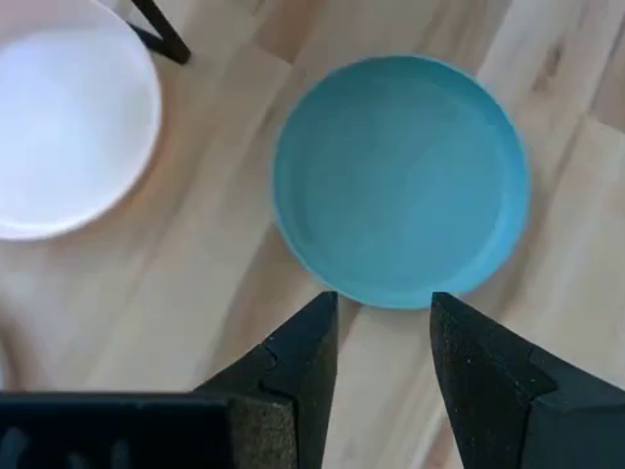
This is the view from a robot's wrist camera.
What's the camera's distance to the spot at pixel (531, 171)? ~31.4 cm
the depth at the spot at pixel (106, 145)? ~33.1 cm
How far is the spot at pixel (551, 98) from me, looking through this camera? ~32.0 cm
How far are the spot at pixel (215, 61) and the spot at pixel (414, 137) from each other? ~16.6 cm
